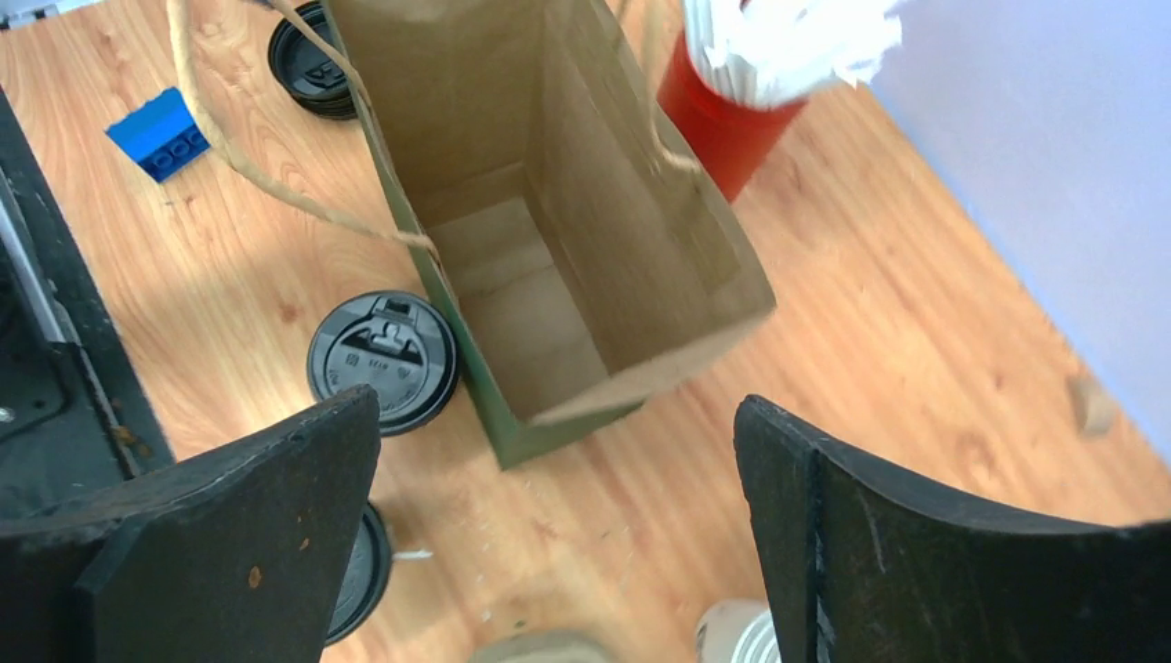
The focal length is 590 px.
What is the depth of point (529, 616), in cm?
43.0
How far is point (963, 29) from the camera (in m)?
0.503
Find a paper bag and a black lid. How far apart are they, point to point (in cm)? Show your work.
Paper bag: at (604, 289), depth ≈ 40.9 cm
Black lid: at (384, 339), depth ≈ 35.6 cm
Gap in the image plane ≈ 13.8 cm
Depth gap = 40.9 - 35.6 = 5.3 cm
Distance = √(gap in the image plane² + depth gap²) = √(13.8² + 5.3²) = 14.8 cm
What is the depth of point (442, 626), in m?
0.422
